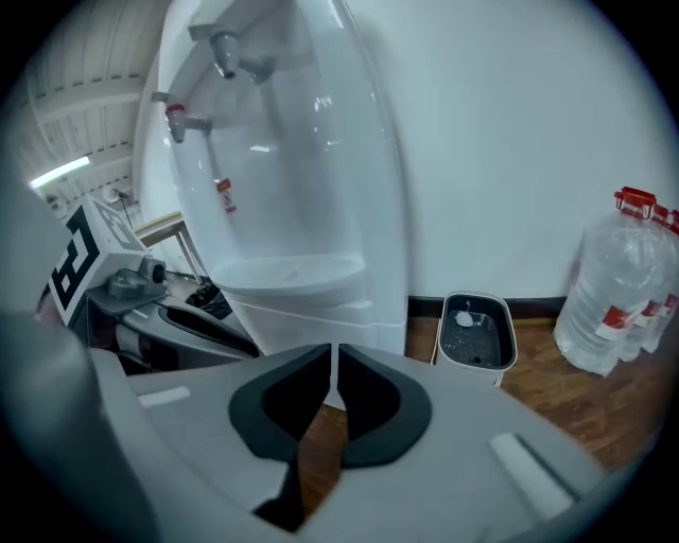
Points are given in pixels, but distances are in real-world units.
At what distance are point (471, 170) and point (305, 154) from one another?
0.421 metres

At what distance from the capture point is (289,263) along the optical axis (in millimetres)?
155

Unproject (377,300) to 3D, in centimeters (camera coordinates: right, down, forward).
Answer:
(3.0, 2.6, 12.2)

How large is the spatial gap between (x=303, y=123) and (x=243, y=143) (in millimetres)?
78

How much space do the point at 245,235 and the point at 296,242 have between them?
8.3 cm

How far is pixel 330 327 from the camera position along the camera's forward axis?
0.525 feet

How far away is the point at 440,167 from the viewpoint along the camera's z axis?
31.8 centimetres

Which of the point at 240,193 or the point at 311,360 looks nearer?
the point at 311,360

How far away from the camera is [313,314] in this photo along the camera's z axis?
15.7 cm

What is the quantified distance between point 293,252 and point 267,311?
91 mm

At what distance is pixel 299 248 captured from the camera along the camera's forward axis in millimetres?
161

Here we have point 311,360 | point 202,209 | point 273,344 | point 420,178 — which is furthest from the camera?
point 420,178

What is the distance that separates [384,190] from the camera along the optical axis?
84mm

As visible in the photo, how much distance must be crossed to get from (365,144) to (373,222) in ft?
0.146

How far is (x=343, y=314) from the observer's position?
0.140 m

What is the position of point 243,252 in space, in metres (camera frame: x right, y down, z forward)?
(-0.135, -0.022, 0.205)

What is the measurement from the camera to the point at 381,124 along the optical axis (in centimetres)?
6.7

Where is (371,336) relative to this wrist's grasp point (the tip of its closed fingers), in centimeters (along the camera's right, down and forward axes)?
(3.8, 1.3, 3.8)

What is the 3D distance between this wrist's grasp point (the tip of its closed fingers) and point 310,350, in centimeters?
1.7

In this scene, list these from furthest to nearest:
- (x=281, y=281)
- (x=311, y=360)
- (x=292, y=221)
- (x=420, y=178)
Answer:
(x=420, y=178)
(x=292, y=221)
(x=281, y=281)
(x=311, y=360)

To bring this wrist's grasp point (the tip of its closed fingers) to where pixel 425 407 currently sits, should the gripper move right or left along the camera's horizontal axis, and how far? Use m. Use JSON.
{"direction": "right", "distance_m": 0.038}

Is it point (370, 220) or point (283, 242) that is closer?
point (370, 220)

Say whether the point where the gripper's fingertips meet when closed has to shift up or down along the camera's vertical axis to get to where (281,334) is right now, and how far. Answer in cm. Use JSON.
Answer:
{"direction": "down", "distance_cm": 4.3}

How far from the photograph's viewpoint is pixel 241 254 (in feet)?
0.679

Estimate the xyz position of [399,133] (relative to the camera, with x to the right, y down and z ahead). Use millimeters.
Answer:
(151, -338, 315)

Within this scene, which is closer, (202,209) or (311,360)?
(311,360)

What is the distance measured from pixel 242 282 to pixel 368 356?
5.23 inches
